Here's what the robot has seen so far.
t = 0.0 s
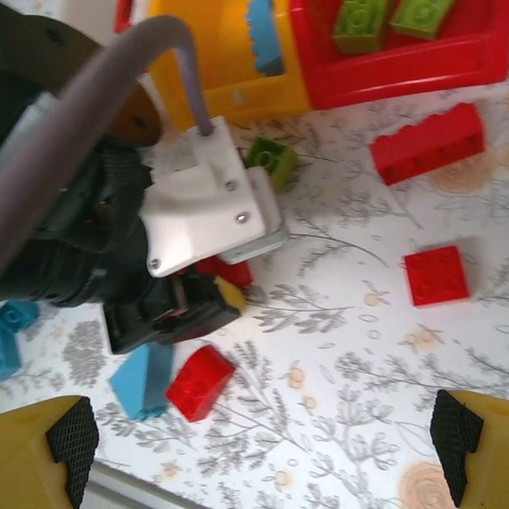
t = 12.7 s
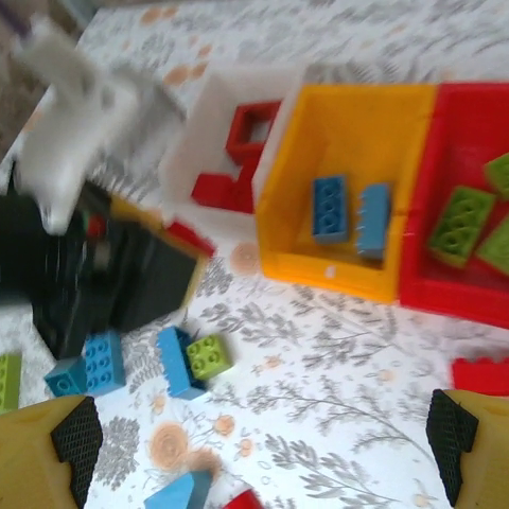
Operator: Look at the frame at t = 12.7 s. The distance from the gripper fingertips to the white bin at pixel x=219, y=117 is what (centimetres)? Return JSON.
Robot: {"answer_cm": 42.2}
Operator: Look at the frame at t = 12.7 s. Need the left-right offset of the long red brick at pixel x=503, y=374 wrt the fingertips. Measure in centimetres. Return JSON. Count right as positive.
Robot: {"right_cm": 16.7}
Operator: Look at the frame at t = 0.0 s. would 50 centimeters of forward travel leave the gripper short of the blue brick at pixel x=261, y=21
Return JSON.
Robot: {"answer": false}
